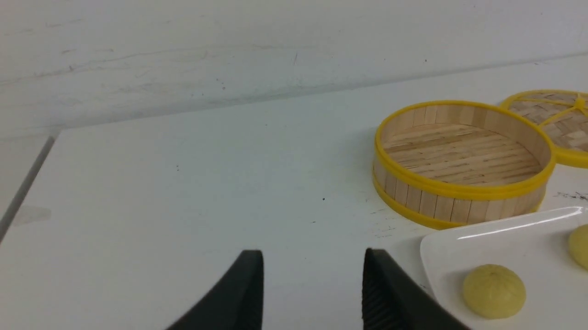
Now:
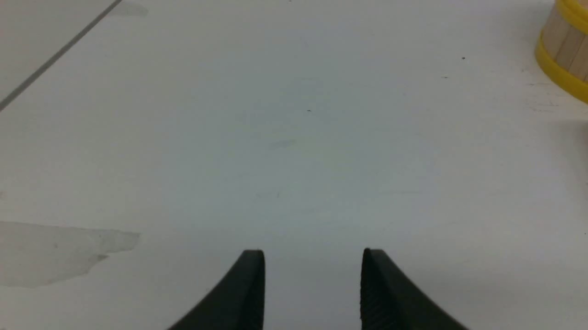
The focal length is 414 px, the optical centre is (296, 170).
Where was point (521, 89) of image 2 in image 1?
[367, 219]
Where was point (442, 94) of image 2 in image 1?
[314, 240]
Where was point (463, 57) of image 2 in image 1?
[324, 199]
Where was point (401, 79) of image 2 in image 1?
[283, 233]
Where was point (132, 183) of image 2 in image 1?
out of view
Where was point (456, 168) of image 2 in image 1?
[334, 309]
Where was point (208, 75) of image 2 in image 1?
[127, 273]
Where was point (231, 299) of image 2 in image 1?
on the gripper
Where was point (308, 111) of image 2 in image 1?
hidden
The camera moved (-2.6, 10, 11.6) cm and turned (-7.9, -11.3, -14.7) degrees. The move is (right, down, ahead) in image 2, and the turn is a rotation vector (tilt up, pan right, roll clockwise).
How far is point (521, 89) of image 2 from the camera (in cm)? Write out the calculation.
In image 1: (367, 219)
Lens distortion: small
Without the rotation = (367, 219) rotated by (7.9, 11.3, 14.7) degrees = (445, 191)
Shift in y = 191 - 89 = 102 px
Pixels from centre = 191 - 170 = 21 px
Depth = (focal length * move down - pixels from centre * move ahead) / shift = (414 * 10 - 21 * 11.6) / 102 = (4140 - 243.6) / 102 = 3896.4 / 102 = 38.2 cm
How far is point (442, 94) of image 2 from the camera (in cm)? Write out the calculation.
In image 1: (314, 240)
Lens distortion: small
Without the rotation = (314, 240) rotated by (7.9, 11.3, 14.7) degrees = (384, 197)
Shift in y = 197 - 94 = 103 px
Pixels from centre = 197 - 170 = 27 px
Depth = (focal length * move down - pixels from centre * move ahead) / shift = (414 * 10 - 27 * 11.6) / 103 = (4140 - 313.2) / 103 = 3826.8 / 103 = 37.2 cm
